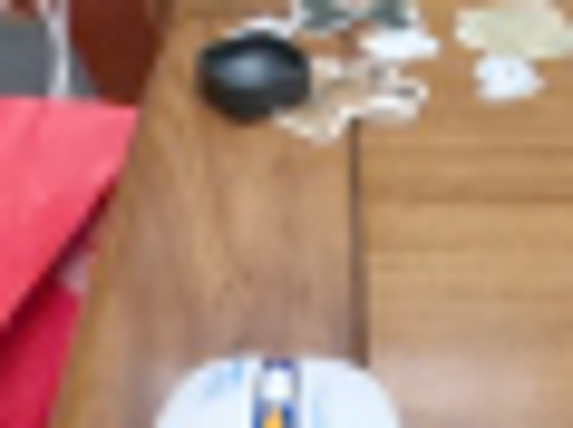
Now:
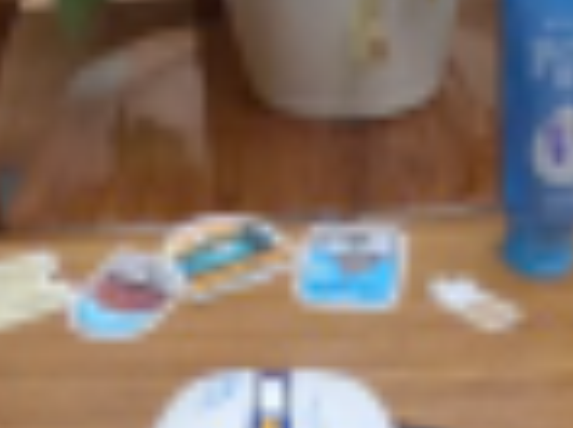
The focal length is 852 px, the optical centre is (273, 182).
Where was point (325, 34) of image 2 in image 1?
out of view
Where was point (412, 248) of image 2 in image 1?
out of view
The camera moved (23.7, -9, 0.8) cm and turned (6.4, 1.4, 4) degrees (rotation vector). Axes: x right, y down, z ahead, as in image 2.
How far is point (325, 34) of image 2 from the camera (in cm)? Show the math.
In image 1: out of view, so can't triangulate
Depth ≈ 78.6 cm
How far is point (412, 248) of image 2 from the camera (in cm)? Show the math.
In image 1: out of view, so can't triangulate
Depth ≈ 41.2 cm
